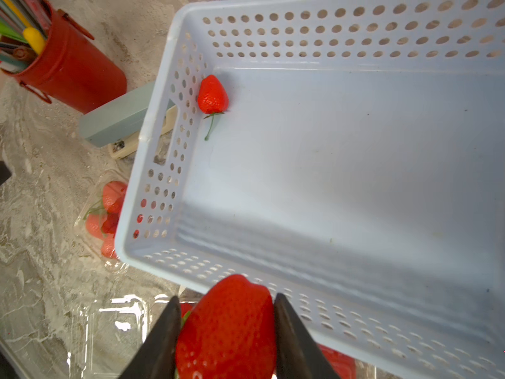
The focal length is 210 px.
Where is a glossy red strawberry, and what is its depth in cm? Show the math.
Pixel: (226, 332)
Opposite edges: (182, 326), (274, 326)
Span in the image = 274 − 182 = 92 px
Actual span ≈ 3.5 cm
Depth = focal length × actual span ÷ span in the image = 210 × 3.5 ÷ 92 = 8.0 cm
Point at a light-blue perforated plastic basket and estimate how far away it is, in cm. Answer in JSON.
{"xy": [364, 43], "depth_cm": 21.5}
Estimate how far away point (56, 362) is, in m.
0.303
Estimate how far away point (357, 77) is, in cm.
23.8
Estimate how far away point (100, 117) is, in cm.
26.6
